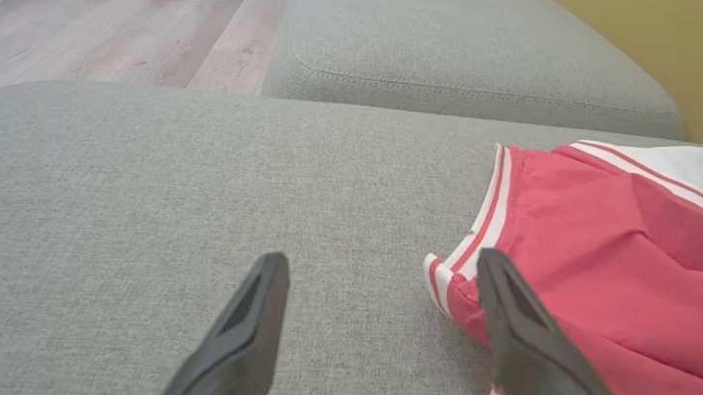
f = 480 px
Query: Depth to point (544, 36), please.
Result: Roughly 68.6 cm.
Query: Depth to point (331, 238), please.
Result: Roughly 24.7 cm.
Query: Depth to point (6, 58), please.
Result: Roughly 129.5 cm.
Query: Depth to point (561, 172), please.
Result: Roughly 29.2 cm.
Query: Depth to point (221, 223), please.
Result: Roughly 25.0 cm.
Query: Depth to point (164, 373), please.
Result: Roughly 17.9 cm.
